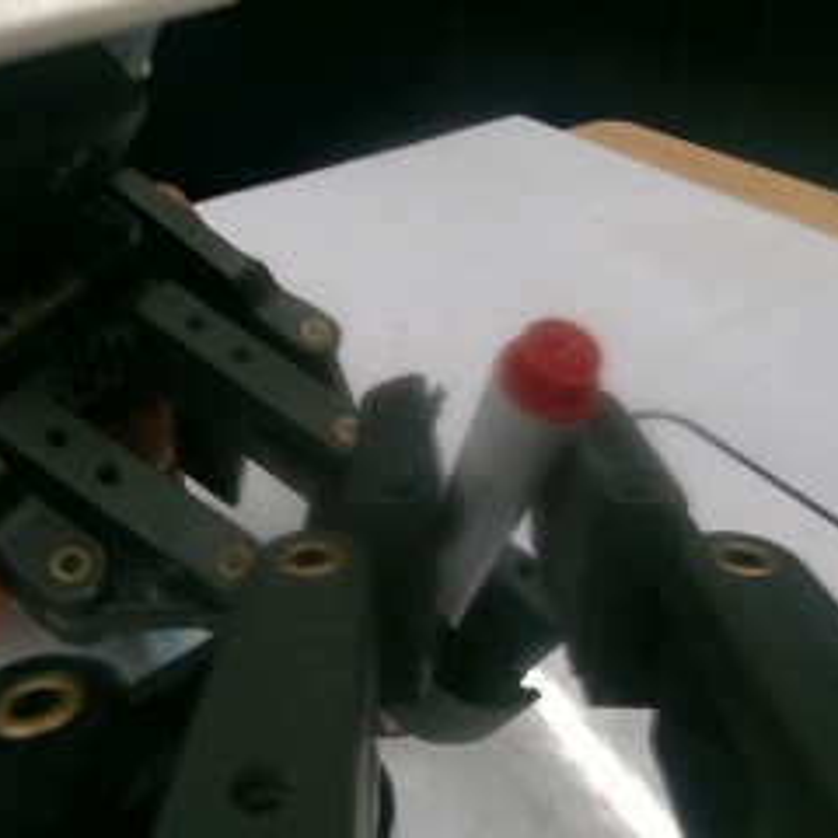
the red cap width (real) (m) = 0.011
the red cap distance to camera (m) = 0.077
